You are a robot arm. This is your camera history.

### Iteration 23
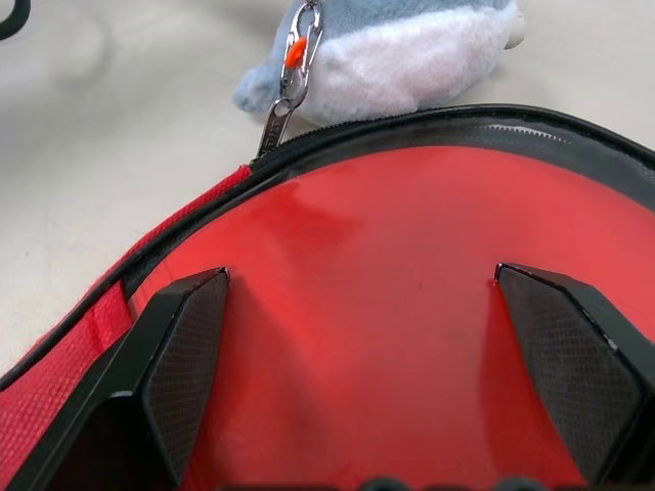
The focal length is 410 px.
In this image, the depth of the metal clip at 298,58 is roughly 12.2 cm.
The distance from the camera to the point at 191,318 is 7.8 cm.
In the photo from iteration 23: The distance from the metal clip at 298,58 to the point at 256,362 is 9.0 cm.

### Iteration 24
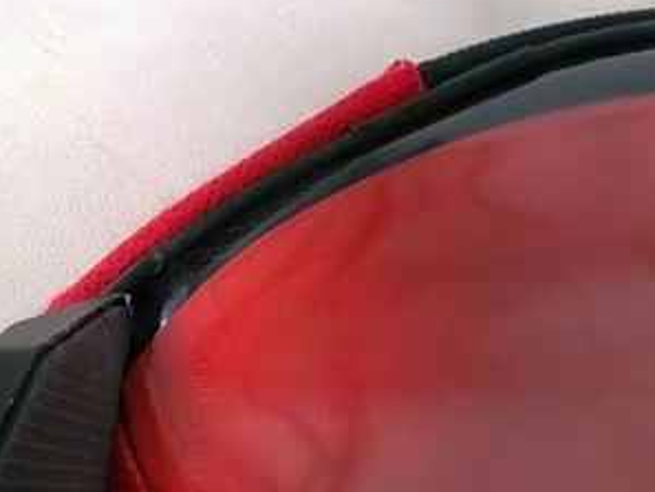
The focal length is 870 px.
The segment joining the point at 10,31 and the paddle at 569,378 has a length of 10.0 cm.
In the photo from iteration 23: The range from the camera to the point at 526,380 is 9.0 cm.
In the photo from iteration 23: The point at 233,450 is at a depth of 8.3 cm.

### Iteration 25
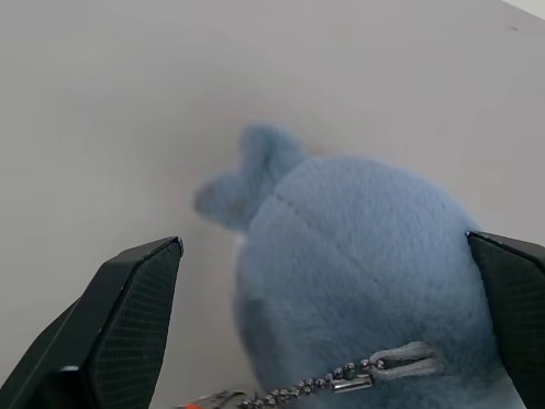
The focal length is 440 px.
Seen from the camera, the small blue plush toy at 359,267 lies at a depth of 9.0 cm.
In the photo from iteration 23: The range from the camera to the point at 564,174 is 12.6 cm.

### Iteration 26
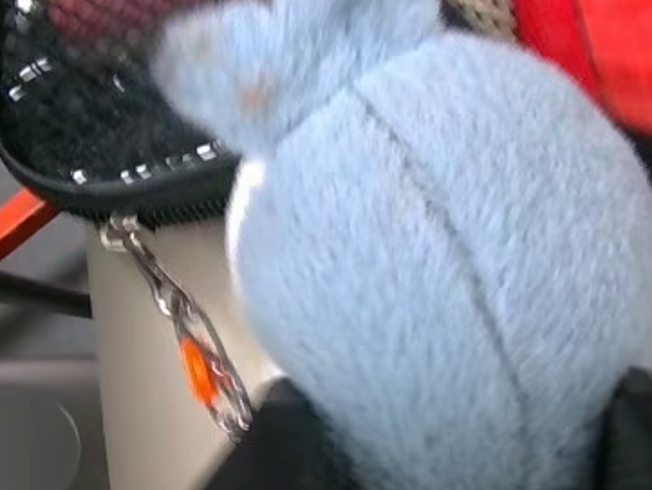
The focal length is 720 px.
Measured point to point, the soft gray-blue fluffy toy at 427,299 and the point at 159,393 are 10.2 cm apart.
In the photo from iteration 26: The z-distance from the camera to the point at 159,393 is 15.9 cm.
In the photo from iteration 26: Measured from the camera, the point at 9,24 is 17.1 cm away.
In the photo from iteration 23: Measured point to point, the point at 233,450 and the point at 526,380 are 6.7 cm apart.
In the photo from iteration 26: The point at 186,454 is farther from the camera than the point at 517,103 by 7.5 cm.
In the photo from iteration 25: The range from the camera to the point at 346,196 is 10.0 cm.
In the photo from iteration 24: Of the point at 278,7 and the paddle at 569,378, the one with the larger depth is the point at 278,7.
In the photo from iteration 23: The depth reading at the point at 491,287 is 10.2 cm.
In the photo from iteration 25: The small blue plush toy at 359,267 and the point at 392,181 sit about 2.5 cm from each other.
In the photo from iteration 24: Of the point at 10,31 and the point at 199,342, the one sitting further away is the point at 10,31.
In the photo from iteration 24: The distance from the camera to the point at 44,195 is 12.3 cm.
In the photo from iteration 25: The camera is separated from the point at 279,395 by 9.1 cm.
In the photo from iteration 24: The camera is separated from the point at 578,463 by 9.5 cm.
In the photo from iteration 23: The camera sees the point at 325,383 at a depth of 9.1 cm.
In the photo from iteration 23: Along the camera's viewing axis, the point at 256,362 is 9.4 cm out.
